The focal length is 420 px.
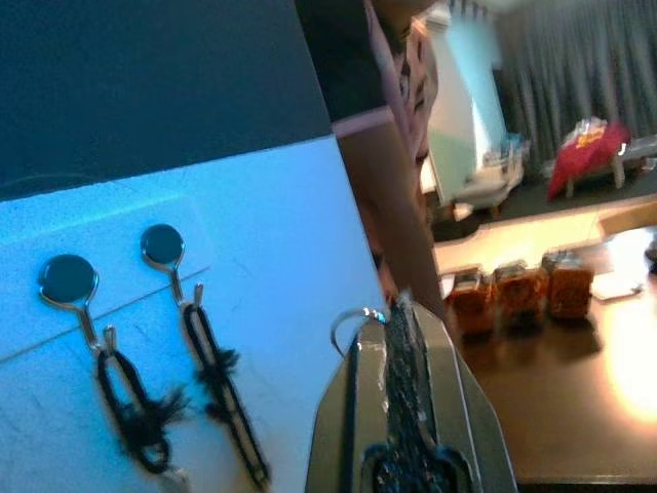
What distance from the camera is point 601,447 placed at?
37.0cm

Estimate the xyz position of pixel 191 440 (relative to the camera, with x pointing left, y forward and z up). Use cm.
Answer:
(6.0, 17.7, -8.2)

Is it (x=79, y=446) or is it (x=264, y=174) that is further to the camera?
(x=264, y=174)

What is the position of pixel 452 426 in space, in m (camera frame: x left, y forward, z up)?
(-0.020, 0.071, -0.030)

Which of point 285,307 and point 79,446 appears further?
point 285,307

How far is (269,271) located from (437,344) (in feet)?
0.516

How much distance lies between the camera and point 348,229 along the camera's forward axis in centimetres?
30.5

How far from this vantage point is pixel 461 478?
0.066m

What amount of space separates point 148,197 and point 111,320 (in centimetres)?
5.4

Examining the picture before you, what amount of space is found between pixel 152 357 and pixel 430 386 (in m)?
0.131

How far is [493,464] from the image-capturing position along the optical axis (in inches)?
2.63

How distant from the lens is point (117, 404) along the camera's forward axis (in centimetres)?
15.7

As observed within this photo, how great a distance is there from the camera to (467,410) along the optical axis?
0.074m

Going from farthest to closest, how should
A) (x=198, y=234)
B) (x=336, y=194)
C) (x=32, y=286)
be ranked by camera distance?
(x=336, y=194) → (x=198, y=234) → (x=32, y=286)

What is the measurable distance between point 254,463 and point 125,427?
68mm

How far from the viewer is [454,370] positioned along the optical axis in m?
0.082

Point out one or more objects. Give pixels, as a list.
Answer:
- key ring (354, 321)

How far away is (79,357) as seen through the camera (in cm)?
15.0
